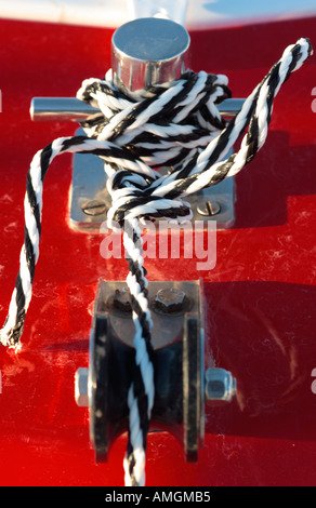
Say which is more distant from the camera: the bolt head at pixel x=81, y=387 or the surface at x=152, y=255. The surface at x=152, y=255.
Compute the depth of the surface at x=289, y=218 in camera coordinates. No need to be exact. Approximately 29 inches.
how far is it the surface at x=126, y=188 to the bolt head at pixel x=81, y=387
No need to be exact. Approximately 5 inches.
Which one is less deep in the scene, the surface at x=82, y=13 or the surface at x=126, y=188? The surface at x=126, y=188.
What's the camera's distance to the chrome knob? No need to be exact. Approximately 26 inches.
